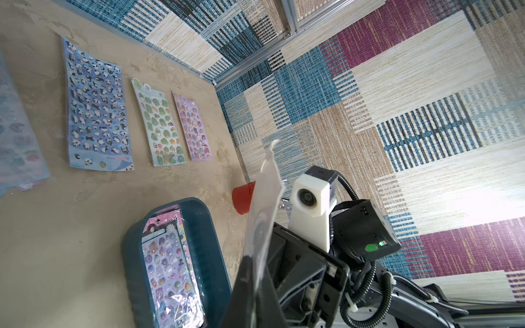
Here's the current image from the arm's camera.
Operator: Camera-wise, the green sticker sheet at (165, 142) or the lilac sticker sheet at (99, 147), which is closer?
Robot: The lilac sticker sheet, it seems.
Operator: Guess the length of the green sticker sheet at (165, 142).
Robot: That's around 19.3 cm.
